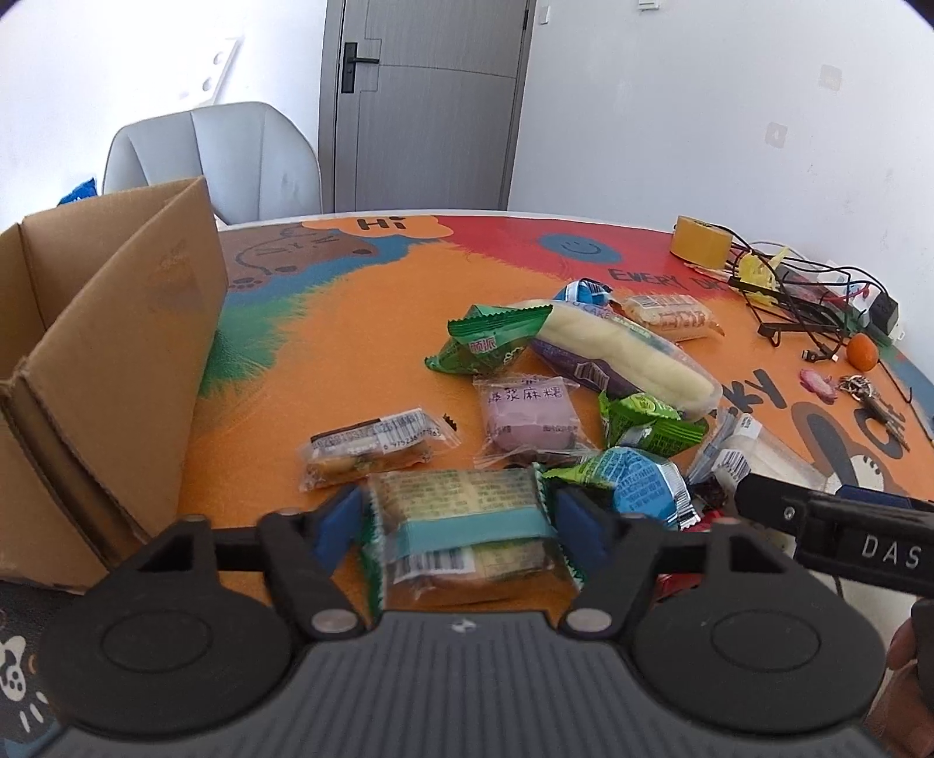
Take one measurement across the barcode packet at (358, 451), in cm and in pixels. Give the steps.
Actual size ≈ 6.0 cm
Opposite edges: (303, 466), (451, 427)
Apparent size = √((451 - 303)² + (466 - 427)²) = 153 px
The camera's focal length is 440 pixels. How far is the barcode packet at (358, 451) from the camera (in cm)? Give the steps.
Distance from the camera = focal length × actual size / apparent size = 440 × 6.0 / 153 = 17.3 cm
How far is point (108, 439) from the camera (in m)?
0.087
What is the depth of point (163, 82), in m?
1.058
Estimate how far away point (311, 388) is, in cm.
21.0
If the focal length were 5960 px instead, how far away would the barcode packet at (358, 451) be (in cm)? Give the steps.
Distance from the camera = focal length × actual size / apparent size = 5960 × 6.0 / 153 = 233.7 cm
